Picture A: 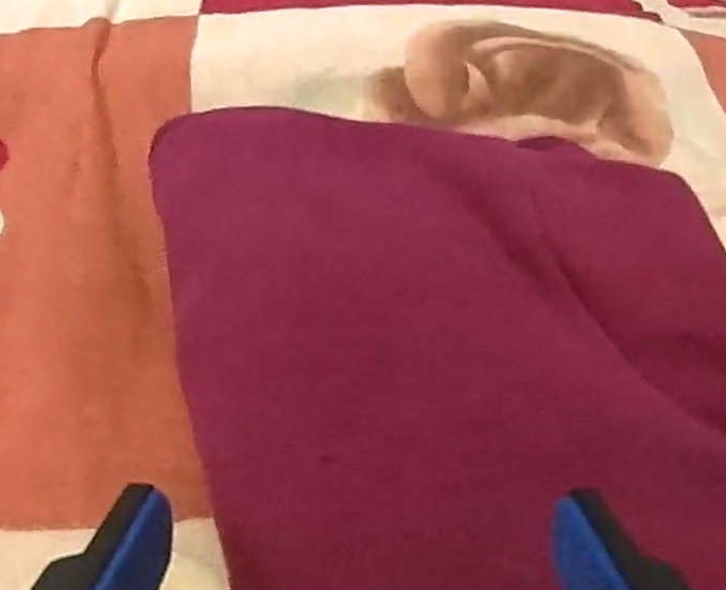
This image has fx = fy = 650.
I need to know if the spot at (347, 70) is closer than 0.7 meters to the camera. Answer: Yep
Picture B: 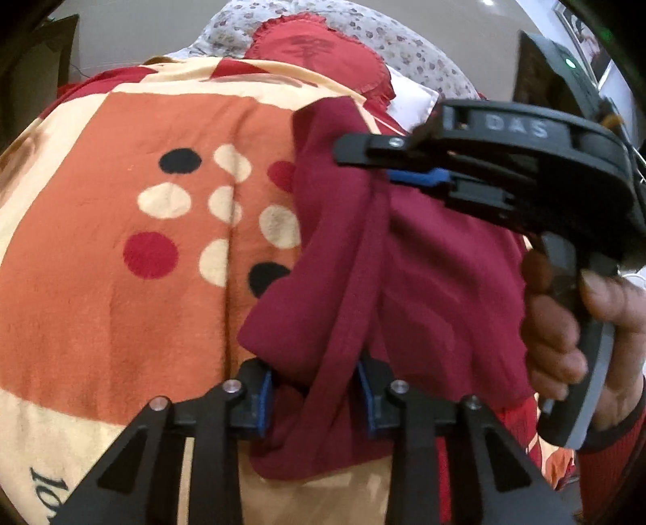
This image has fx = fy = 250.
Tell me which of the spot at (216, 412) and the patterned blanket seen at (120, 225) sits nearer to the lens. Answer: The spot at (216, 412)
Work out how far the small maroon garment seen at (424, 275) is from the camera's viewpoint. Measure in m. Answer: 0.177 meters
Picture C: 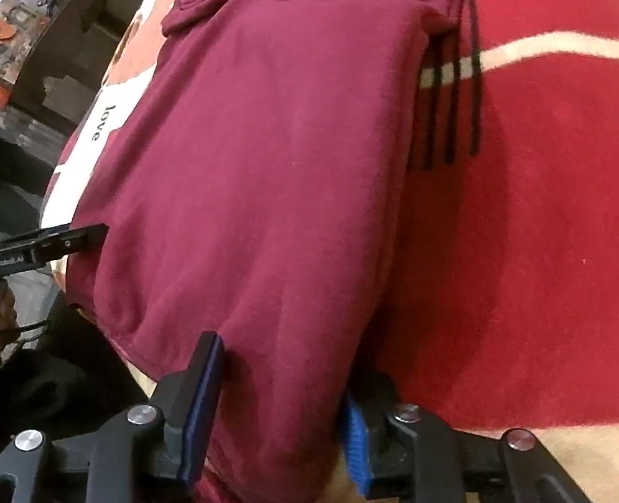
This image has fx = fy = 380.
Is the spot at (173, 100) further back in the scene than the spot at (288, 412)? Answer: Yep
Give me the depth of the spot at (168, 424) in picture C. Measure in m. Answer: 0.078 meters
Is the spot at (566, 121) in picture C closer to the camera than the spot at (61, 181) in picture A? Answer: Yep
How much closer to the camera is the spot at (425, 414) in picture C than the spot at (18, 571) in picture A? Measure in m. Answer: 0.089 meters
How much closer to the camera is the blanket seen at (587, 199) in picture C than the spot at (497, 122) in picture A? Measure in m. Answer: 0.211 meters
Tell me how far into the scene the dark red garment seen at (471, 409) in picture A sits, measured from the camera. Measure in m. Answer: 0.156 meters
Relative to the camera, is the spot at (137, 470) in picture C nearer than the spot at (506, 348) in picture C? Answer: Yep
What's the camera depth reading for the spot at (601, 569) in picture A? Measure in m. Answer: 0.090 meters
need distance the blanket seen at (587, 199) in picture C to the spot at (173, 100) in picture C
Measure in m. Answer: 0.312 meters
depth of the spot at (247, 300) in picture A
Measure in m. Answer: 0.172 meters
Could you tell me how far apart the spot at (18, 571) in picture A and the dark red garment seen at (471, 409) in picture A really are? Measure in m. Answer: 0.151 meters
